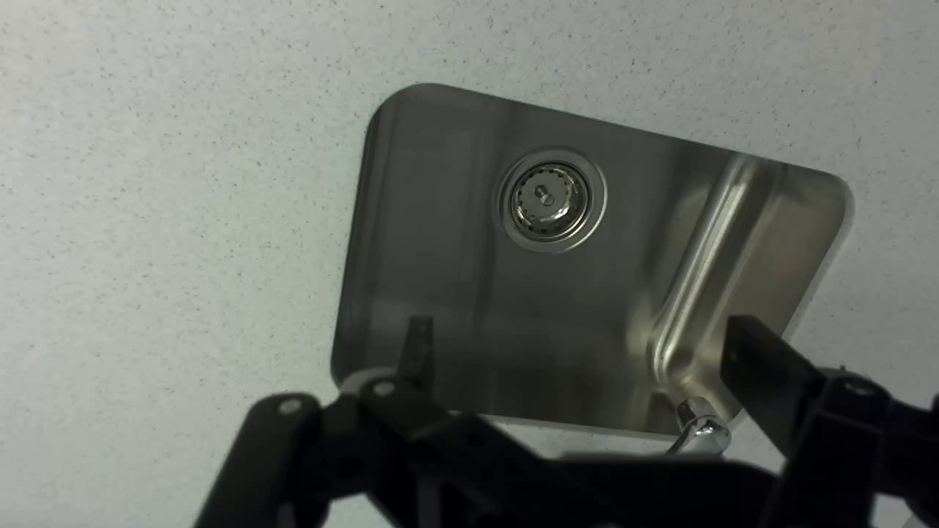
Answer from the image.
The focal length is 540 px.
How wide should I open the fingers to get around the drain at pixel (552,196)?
4 in

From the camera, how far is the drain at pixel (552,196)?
22 in

